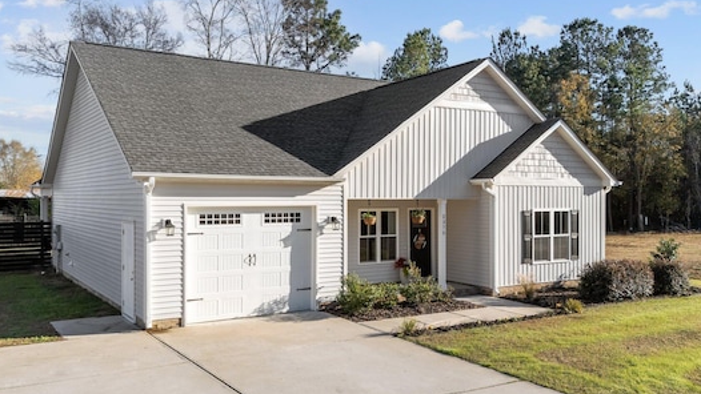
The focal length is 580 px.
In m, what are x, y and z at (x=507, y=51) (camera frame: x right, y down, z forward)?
(12.79, -11.92, 47.64)

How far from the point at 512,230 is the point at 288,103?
6.58 m

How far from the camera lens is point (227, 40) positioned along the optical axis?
32.5m

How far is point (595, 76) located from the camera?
45.8m

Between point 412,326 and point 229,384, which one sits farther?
point 412,326

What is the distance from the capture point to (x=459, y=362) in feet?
27.4

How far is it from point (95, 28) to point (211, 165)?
966 inches

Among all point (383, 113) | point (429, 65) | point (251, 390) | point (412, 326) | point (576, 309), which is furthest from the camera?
point (429, 65)

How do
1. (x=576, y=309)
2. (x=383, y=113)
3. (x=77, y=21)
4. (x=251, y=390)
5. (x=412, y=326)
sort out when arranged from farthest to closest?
(x=77, y=21) > (x=383, y=113) > (x=576, y=309) > (x=412, y=326) > (x=251, y=390)

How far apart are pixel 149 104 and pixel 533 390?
31.6 ft

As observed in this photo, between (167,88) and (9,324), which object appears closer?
(9,324)

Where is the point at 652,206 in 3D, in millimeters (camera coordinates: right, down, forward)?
(22888, 762, 44220)

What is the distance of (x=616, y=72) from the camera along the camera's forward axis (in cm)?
4512

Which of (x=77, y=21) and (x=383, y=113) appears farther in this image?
(x=77, y=21)

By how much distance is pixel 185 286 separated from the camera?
1052 cm

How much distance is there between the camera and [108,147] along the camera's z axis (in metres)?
12.5

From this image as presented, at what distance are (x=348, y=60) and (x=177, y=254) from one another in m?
28.5

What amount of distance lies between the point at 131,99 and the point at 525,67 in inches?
1426

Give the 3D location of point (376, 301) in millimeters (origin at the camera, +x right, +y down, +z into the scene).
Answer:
(532, 2149, 11919)

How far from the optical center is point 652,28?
46.0 meters

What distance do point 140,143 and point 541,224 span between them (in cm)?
988

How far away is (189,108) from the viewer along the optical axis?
13114 millimetres

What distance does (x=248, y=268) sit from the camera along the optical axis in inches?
447
